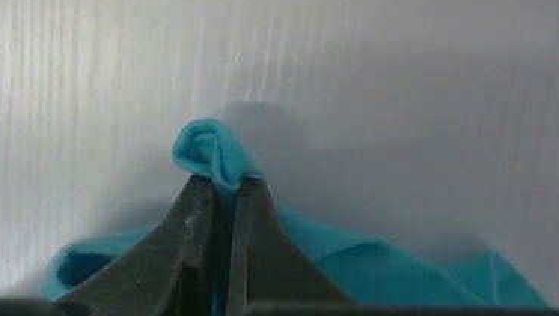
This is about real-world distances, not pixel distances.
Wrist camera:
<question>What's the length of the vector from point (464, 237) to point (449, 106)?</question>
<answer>3.3 cm</answer>
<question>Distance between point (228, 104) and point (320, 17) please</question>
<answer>3.0 cm</answer>
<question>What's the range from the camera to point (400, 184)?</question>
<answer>16.0 cm</answer>
